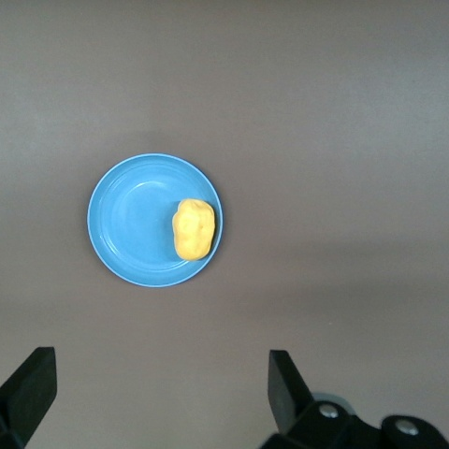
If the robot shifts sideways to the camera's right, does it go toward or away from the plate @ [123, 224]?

Away from

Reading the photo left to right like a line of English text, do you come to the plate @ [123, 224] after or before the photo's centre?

Before

